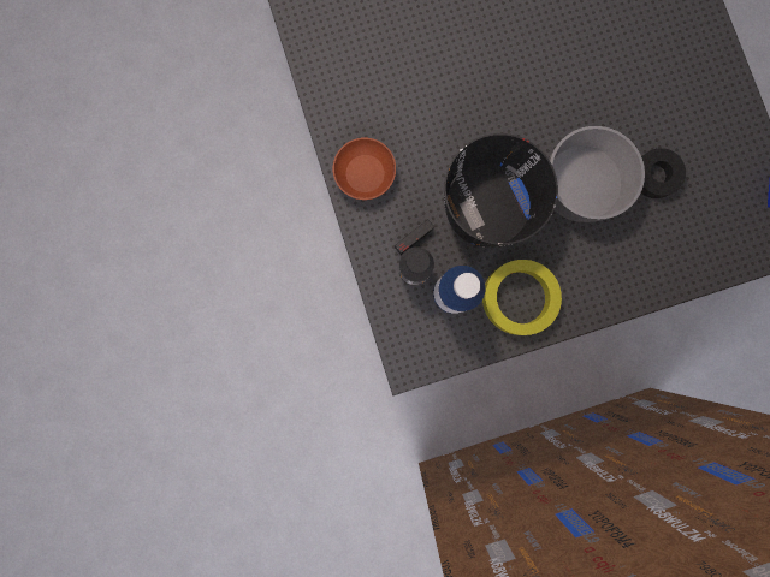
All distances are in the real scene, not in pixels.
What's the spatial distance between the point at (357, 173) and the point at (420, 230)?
12.8 centimetres
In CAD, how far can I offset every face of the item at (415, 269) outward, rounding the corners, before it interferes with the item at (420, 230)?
0.6 centimetres
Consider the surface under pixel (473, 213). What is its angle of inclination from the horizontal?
0 deg
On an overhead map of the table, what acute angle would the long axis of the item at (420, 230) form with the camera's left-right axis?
39 deg
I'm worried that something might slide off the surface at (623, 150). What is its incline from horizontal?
84 deg
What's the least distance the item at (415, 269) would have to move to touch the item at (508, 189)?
5.0 centimetres
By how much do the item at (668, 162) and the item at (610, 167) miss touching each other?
1.3 centimetres
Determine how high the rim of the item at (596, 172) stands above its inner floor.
4.9 centimetres
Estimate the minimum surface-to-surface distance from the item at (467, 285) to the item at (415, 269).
1.4 centimetres
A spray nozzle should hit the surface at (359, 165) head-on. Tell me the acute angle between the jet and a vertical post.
0 deg
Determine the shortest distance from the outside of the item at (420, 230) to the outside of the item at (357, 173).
6.9 centimetres
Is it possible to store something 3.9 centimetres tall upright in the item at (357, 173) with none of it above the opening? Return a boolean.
false
